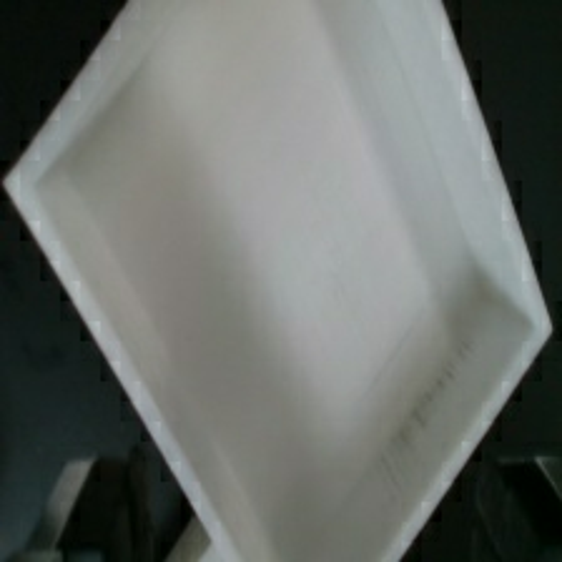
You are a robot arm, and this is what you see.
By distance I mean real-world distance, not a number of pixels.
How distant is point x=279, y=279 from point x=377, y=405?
Roughly 6.1 cm.
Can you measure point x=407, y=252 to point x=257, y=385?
Roughly 8.5 cm.
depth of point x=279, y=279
Roughly 19.2 cm.
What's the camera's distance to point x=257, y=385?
Roughly 19.5 cm.
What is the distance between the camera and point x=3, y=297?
Roughly 20.2 cm.
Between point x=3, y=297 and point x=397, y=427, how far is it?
Roughly 20.2 cm.
